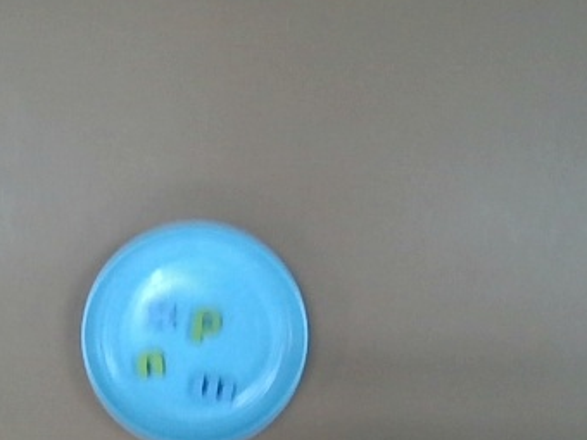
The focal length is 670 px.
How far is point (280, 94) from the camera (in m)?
0.602
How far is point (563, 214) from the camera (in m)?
0.616
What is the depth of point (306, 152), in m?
0.607
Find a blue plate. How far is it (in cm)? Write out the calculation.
Pixel: (195, 321)
Edge pixels: (84, 347), (306, 325)
Span in pixels = √((306 − 84)² + (347 − 325)²) = 223 px
True span ≈ 19.8 cm
Depth = focal length × true span / span in pixels = 670 × 19.8 / 223 = 59.5 cm
